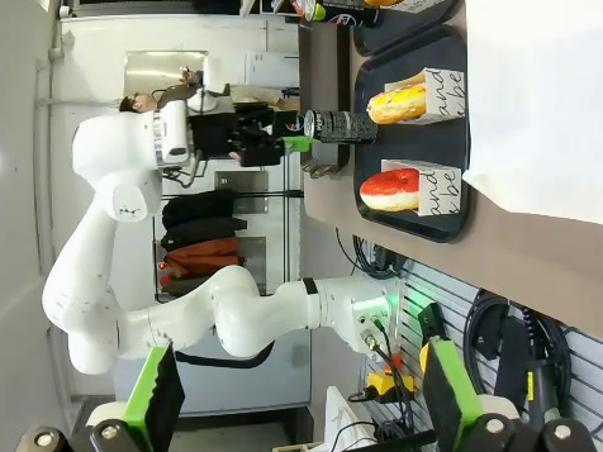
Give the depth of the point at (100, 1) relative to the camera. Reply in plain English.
It's roughly 3.62 m from the lens.
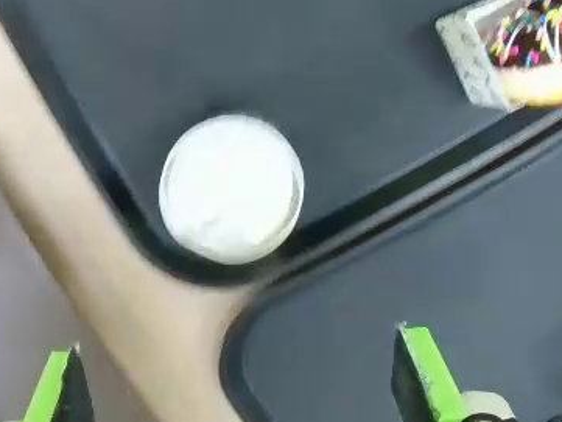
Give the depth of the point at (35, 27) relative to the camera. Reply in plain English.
It's roughly 0.29 m from the lens.
